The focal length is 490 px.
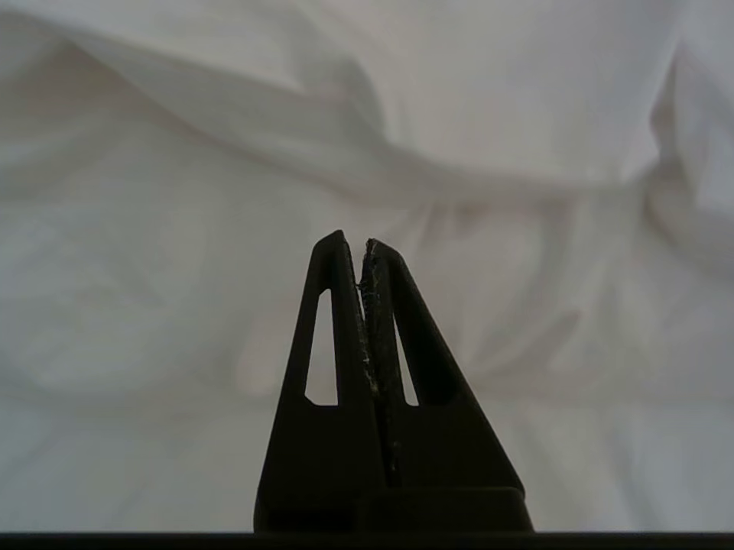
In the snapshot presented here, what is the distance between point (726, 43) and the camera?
0.648 ft

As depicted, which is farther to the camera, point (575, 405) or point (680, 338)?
point (575, 405)

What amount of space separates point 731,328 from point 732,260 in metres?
0.038

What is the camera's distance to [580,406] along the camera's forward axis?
256 millimetres

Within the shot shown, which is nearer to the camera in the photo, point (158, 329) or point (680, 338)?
point (158, 329)

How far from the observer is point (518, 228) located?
0.667ft

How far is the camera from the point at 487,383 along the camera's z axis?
232 mm

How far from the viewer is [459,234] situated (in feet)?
0.657

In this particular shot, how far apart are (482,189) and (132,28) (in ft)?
0.386

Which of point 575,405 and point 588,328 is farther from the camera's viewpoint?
point 575,405

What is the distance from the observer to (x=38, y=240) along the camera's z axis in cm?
15.7

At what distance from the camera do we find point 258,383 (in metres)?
0.185

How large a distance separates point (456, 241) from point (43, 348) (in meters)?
0.159

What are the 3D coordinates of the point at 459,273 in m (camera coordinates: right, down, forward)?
(0.036, -0.001, 0.202)

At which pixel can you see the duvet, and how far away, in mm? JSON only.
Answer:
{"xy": [136, 230], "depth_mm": 169}

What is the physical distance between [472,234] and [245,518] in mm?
156

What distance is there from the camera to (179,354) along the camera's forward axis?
6.78 inches

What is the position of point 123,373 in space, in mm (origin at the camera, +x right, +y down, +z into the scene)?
(-89, 36, 173)
